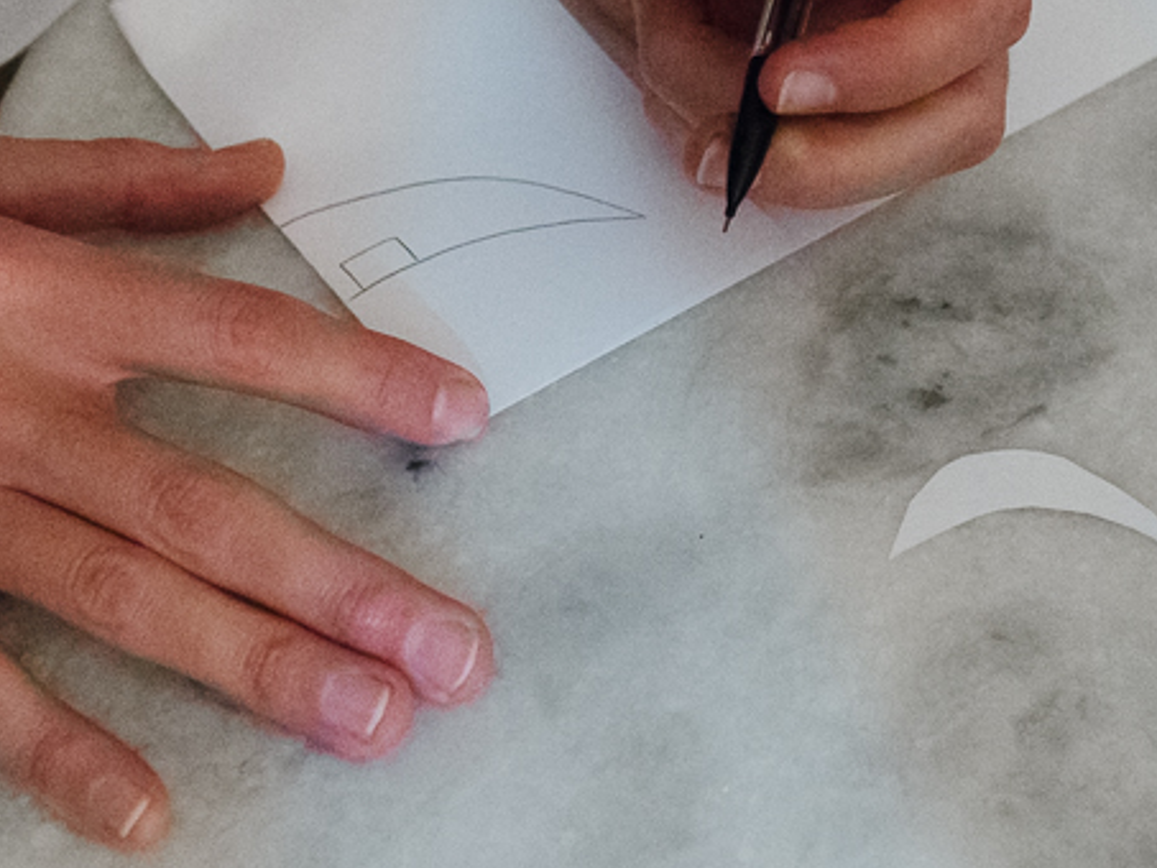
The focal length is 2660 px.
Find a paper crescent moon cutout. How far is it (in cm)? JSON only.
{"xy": [1020, 496], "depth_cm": 51.4}
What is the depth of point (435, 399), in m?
0.51
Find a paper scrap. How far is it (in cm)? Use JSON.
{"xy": [501, 67], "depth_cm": 58.4}
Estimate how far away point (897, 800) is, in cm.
47.9
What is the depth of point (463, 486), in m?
0.52
